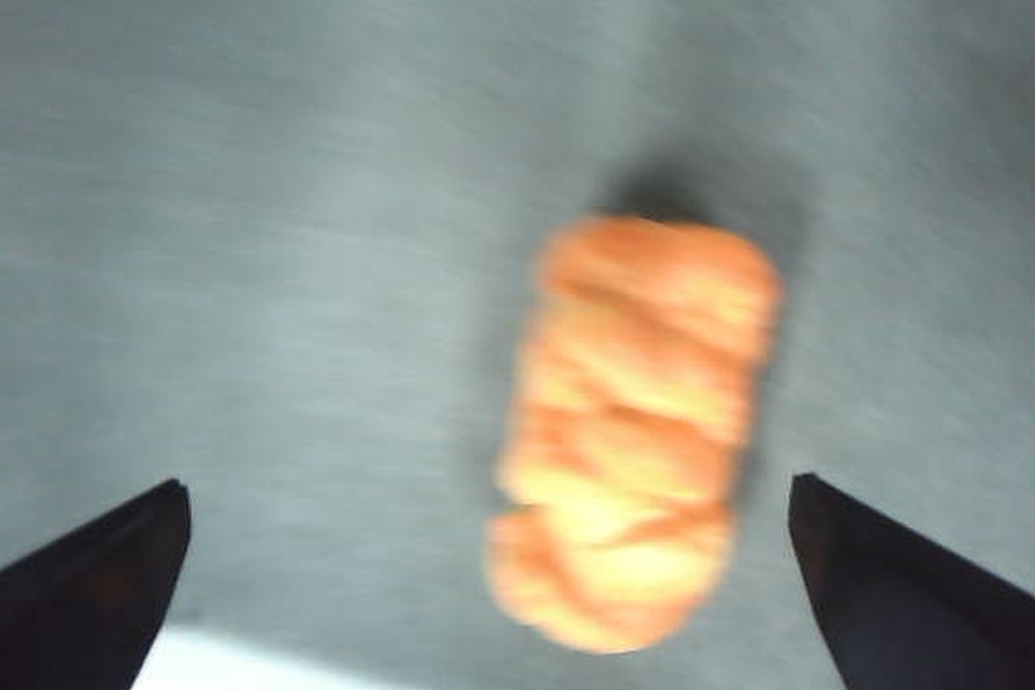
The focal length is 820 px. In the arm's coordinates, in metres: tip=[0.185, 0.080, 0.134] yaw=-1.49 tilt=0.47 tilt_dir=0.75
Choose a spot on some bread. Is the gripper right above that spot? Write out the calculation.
Bread: pixel (637, 435)
Where the gripper would land: (595, 422)
Offset right in the image ≈ 0.011 m
Offset up in the image ≈ -0.003 m
Image right, in the arm's axes = (cos(yaw), sin(yaw)) = (cos(-1.49), sin(-1.49)) = (0.081, -0.997)
Image up, in the arm's axes = (-sin(yaw), cos(yaw)) = (0.997, 0.081)
Move = offset right × image right + offset up × image up = 0.011 × (0.081, -0.997) + (-0.003) × (0.997, 0.081) = (-0.002, -0.011) m
Goal = tip + move = (0.185, 0.080) + (-0.002, -0.011) = (0.183, 0.069) m
Length of the move = √((-0.002)² + (-0.011)²) = 0.011 m
Lined up (within 0.02 m)? 0.011 < 0.02, so yes
